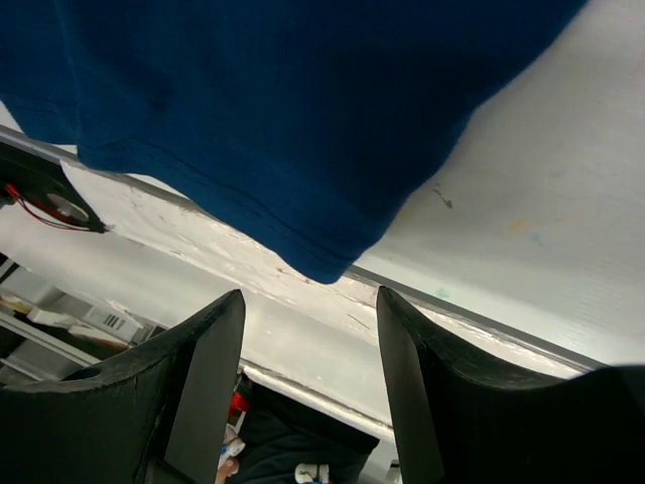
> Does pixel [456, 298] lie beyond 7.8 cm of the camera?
yes
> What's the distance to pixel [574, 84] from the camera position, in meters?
0.082 m
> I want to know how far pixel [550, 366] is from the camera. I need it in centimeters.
19.9 cm
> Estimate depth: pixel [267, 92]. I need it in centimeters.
10.8 cm
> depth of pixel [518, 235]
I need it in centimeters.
12.9 cm
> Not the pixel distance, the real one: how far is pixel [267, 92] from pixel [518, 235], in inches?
3.5 in
